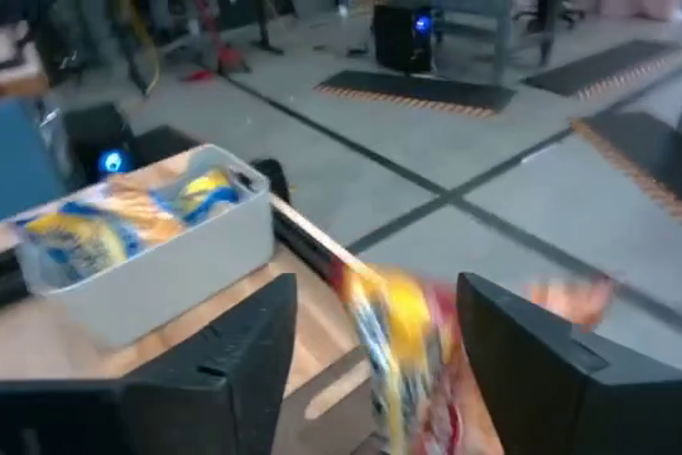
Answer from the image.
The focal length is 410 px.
- Is the gray bin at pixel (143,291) still farther away than 40 centimeters along the line the tool tip is pointing?
Options: No | Yes
- No
- How far is the gray bin displaced sideways from the gripper fingers?
Options: right 17 centimeters | left 17 centimeters
- left 17 centimeters
